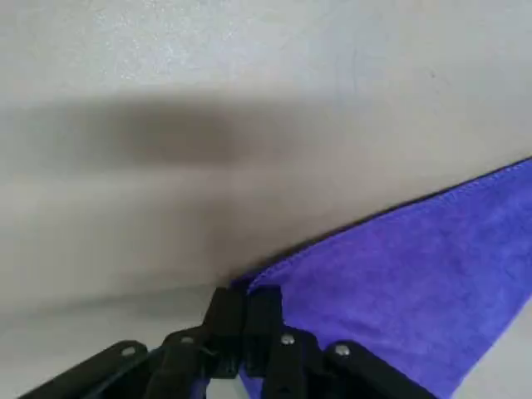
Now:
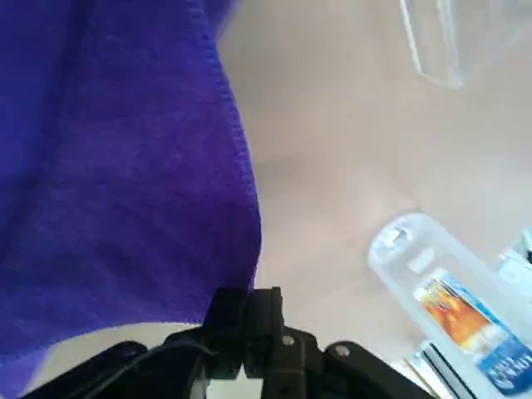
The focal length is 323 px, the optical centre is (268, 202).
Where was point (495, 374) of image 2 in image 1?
out of view
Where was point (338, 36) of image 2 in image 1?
out of view
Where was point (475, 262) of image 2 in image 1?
out of view
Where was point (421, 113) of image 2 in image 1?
out of view
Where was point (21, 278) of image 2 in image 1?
out of view
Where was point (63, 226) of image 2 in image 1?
out of view
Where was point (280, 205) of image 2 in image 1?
out of view
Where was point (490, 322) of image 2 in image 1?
out of view
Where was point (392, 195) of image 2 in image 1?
out of view
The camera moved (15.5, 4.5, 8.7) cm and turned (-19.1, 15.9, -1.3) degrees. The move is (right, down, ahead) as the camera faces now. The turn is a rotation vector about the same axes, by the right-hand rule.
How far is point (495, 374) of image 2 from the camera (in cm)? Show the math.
Match in image 1: out of view, so can't triangulate
Estimated depth: about 24.6 cm
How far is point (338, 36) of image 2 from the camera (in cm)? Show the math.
Match in image 1: out of view, so can't triangulate
Estimated depth: about 19.5 cm
